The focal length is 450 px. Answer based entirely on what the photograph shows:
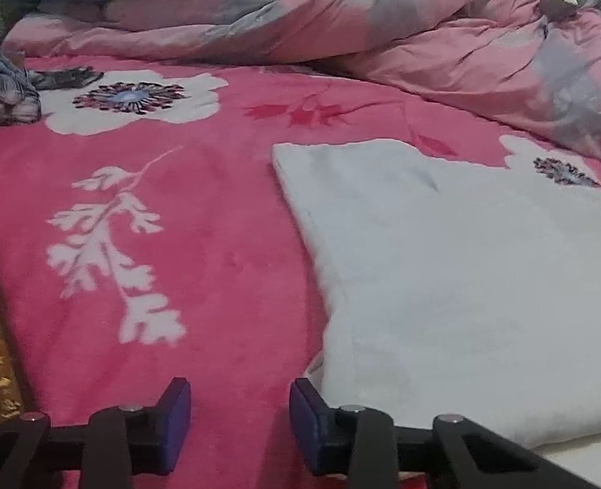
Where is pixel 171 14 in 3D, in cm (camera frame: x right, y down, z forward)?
(-19.5, -37.7, 63.7)

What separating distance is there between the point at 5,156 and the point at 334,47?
555mm

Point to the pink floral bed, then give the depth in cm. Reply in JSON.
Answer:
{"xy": [212, 209], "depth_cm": 27.7}

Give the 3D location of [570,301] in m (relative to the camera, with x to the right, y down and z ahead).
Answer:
(0.177, 0.032, 0.252)

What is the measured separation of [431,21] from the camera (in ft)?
2.379

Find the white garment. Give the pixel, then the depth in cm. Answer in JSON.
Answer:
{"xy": [488, 281], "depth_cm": 24.9}

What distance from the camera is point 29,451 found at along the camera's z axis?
6.7 cm

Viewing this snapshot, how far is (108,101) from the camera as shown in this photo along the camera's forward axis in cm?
46.0

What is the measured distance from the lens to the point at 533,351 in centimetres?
20.9

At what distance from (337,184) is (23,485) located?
27.0 centimetres

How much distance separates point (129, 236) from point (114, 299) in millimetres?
51

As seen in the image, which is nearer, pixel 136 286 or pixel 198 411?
pixel 198 411

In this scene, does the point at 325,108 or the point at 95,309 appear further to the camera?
the point at 325,108

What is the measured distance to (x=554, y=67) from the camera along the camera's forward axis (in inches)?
27.06

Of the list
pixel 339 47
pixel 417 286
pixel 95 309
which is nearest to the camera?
pixel 95 309

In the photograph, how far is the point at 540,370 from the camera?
0.196 meters

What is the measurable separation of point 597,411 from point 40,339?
25.9 centimetres

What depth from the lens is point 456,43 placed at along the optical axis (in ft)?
2.374

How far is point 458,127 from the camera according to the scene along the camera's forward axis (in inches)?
23.93
